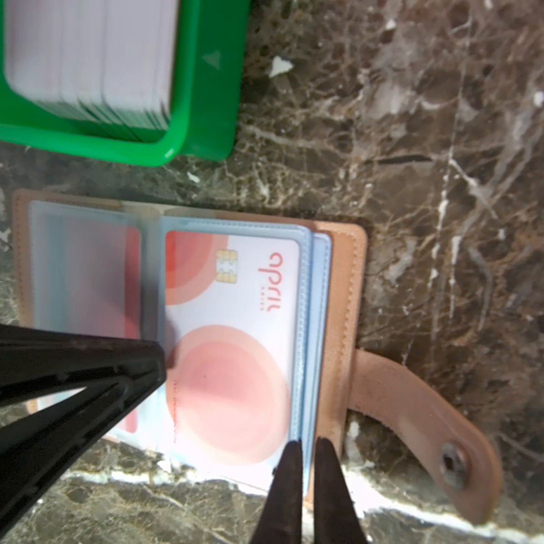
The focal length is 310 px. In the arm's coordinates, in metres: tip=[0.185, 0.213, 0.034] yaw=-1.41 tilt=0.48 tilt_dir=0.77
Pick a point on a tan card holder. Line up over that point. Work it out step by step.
Tan card holder: pixel (367, 384)
Spot straight below the gripper: (320, 424)
Offset right in the picture ≈ 0.017 m
Offset up in the picture ≈ 0.016 m
Picture right, in the arm's axes = (cos(yaw), sin(yaw)) = (cos(-1.41), sin(-1.41)) = (0.160, -0.987)
Picture up, in the arm's axes = (-sin(yaw), cos(yaw)) = (0.987, 0.160)
Move = offset right × picture right + offset up × picture up = 0.017 × (0.160, -0.987) + 0.016 × (0.987, 0.160) = (0.019, -0.014) m
New position = tip + move = (0.185, 0.213) + (0.019, -0.014) = (0.204, 0.199) m
Distance to move = √(0.019² + (-0.014)²) = 0.024 m
Already lined up (within 0.02 m)? 0.024 ≥ 0.02, so no
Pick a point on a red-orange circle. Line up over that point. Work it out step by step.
Red-orange circle: pixel (228, 395)
Spot straight below the gripper: (320, 424)
Offset right in the picture ≈ -0.035 m
Offset up in the picture ≈ 0.008 m
Picture right, in the arm's axes = (cos(yaw), sin(yaw)) = (cos(-1.41), sin(-1.41)) = (0.160, -0.987)
Picture up, in the arm's axes = (-sin(yaw), cos(yaw)) = (0.987, 0.160)
Move = offset right × picture right + offset up × picture up = -0.035 × (0.160, -0.987) + 0.008 × (0.987, 0.160) = (0.002, 0.036) m
New position = tip + move = (0.185, 0.213) + (0.002, 0.036) = (0.187, 0.249) m
Distance to move = √(0.002² + 0.036²) = 0.036 m
Already lined up (within 0.02 m)? 0.036 ≥ 0.02, so no
